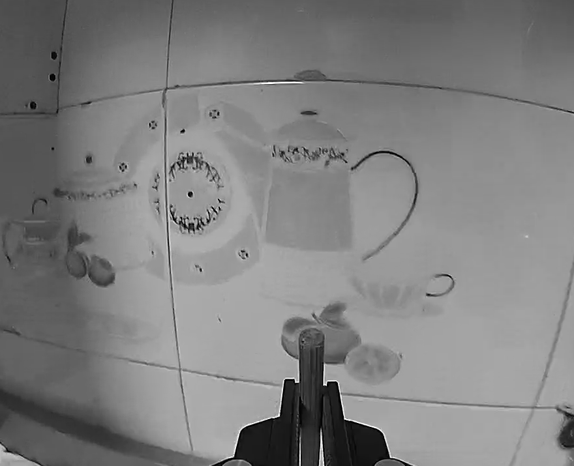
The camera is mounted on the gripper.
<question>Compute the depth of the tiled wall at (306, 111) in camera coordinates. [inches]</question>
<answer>11.2</answer>
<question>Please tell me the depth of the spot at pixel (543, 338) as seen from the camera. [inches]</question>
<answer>10.7</answer>
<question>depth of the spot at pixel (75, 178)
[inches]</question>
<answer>13.4</answer>
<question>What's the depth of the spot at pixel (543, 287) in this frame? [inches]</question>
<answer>10.4</answer>
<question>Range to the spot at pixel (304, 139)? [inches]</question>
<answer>11.3</answer>
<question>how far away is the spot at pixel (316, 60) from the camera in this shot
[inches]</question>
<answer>10.8</answer>
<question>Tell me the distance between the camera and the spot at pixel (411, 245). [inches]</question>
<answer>11.2</answer>
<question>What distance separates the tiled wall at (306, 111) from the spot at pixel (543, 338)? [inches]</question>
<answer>10.2</answer>
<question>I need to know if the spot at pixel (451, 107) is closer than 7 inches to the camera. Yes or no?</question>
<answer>No.</answer>
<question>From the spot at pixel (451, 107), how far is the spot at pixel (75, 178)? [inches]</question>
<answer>12.7</answer>
